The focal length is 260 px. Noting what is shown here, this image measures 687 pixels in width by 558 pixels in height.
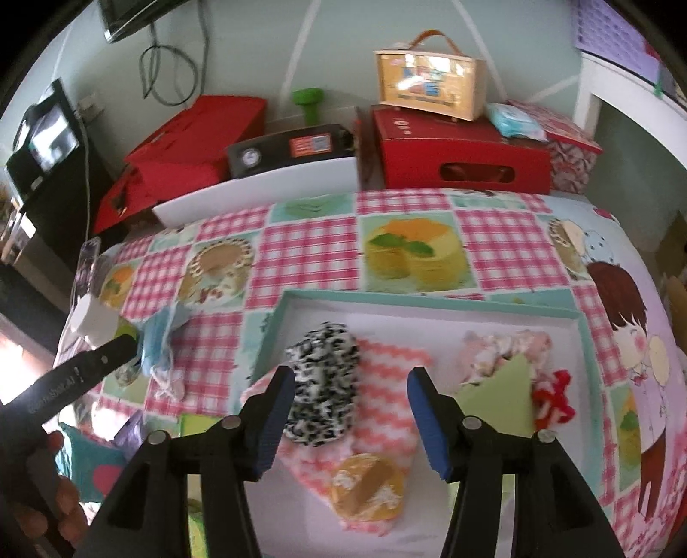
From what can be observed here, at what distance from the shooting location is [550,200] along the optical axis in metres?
0.300

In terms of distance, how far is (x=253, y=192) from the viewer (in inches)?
15.04

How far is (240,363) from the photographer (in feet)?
0.769

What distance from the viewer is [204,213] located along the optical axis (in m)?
0.412

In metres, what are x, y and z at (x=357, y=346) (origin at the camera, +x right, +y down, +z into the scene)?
(0.007, 0.032, 0.195)

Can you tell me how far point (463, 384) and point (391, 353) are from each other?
0.200ft

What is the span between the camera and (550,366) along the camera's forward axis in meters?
0.183

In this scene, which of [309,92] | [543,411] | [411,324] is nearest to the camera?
[543,411]

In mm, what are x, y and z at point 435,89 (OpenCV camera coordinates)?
(160, -393, 348)

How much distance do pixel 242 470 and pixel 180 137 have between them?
0.558 metres

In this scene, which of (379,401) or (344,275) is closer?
(379,401)

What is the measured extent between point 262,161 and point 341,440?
38.2 centimetres

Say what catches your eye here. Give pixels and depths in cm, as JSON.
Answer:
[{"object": "tray", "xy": [429, 307], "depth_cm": 21.7}]

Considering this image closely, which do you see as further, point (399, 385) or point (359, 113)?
point (359, 113)

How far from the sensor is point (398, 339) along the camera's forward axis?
8.73 inches

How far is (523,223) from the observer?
27.7cm

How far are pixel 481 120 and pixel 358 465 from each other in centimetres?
59.6

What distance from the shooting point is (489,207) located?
29.7 cm
